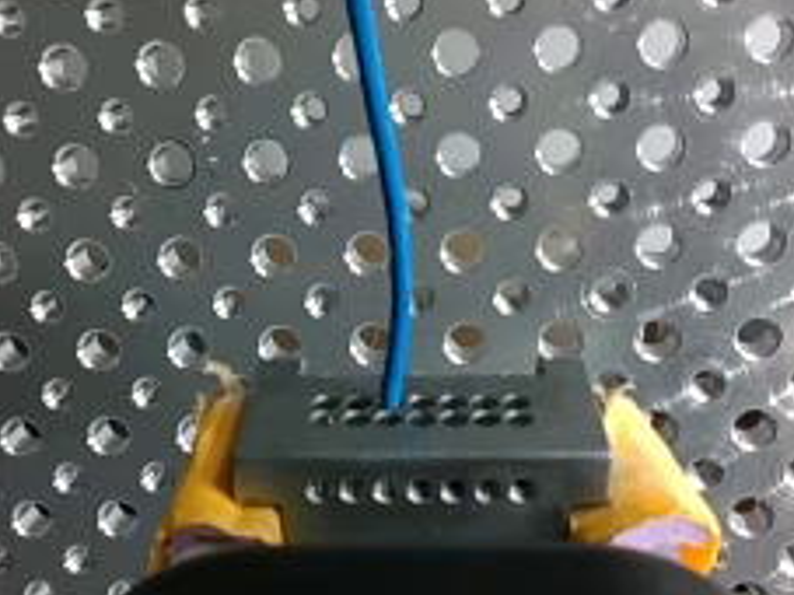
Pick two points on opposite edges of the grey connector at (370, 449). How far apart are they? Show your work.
True size ≈ 4.1 cm
Edges: (236, 449), (606, 449)
Size in the image = 606 − 236 = 370 px
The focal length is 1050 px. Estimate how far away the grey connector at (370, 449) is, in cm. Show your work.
Depth = focal length × true size ÷ size in the image = 1050 × 4.1 ÷ 370 = 11.6 cm
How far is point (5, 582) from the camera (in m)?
0.247
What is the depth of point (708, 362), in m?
0.221
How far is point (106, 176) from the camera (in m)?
0.220
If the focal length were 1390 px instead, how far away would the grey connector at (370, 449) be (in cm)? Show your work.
Depth = focal length × true size ÷ size in the image = 1390 × 4.1 ÷ 370 = 15.4 cm
